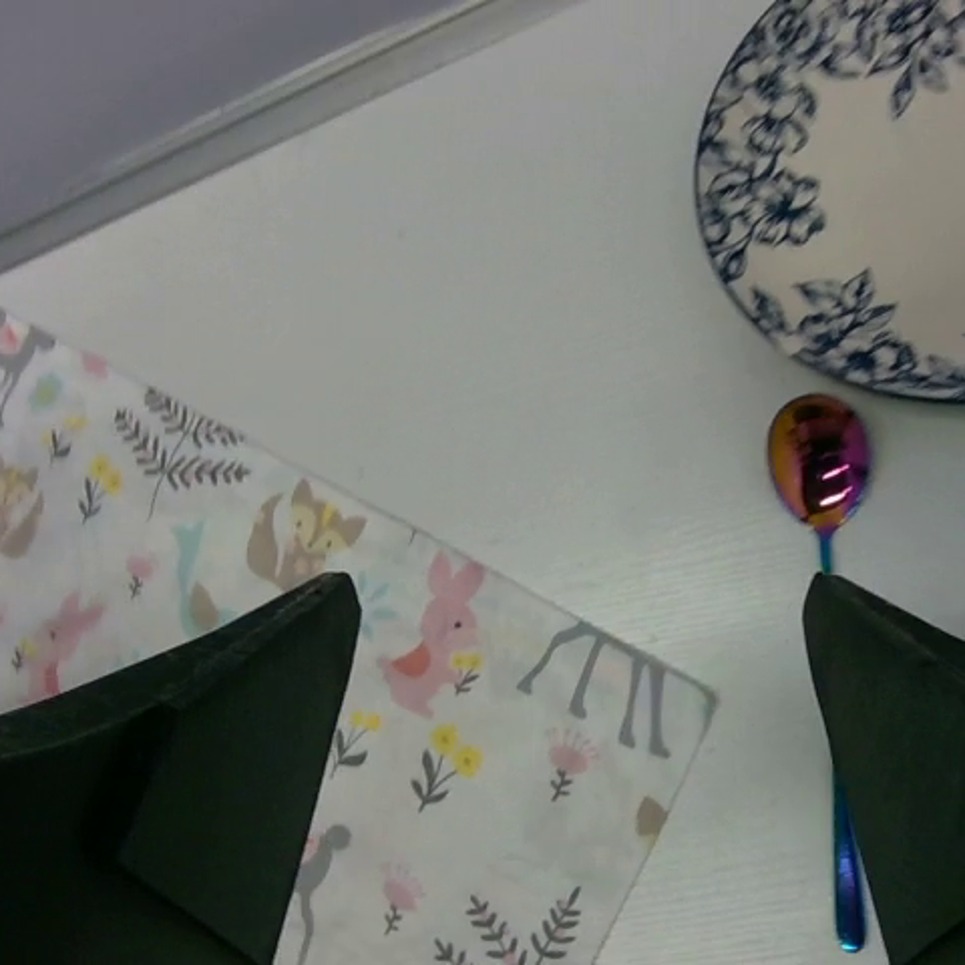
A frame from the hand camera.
Input: After flipping this image so left swaps with right, is the plate at (959, 196) on the left or right?
[A] left [B] right
Output: A
Input: From the middle of the image, which direction, left or right, should a sideways sweep go so that it reaches the border having never met the plate at (959, 196)?
[A] left [B] right
Output: A
